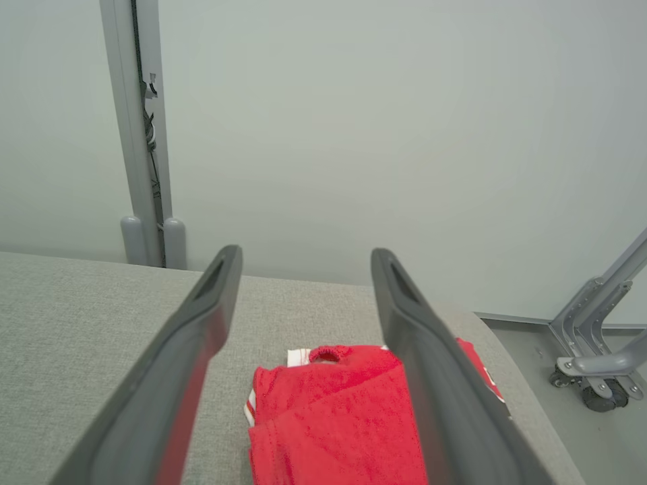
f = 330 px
Straight-line distance, point (166, 346) to the garment near (329, 417)? Use a full sentence. Answer: The direct distance between point (166, 346) and the garment near (329, 417) works out to 17.2 centimetres.
Can you see whether point (459, 195) or the garment near (329, 417) is farther from the camera? Use a full sentence. Answer: Between point (459, 195) and the garment near (329, 417), the more distant from the lens is point (459, 195).
How much farther than point (476, 425) is point (13, 213) from the camera? Use a full sentence. Answer: Relative to the camera, point (13, 213) is deeper than point (476, 425) by 50.9 centimetres.
Tell me the distance between the camera and point (333, 449). Use a full sentence. Answer: The camera sees point (333, 449) at a depth of 19.6 centimetres.
Need depth of point (166, 346) from the camera. Use a full sentence. Answer: By my estimate, point (166, 346) is 6.9 centimetres from the camera.
Please compute the straight-line distance between point (459, 195) and point (476, 425). Use a full sentence. Answer: A string stretched from point (459, 195) to point (476, 425) would measure 64.6 centimetres.
Depth reading at point (127, 55)? Use a full sentence. Answer: The camera sees point (127, 55) at a depth of 45.3 centimetres.
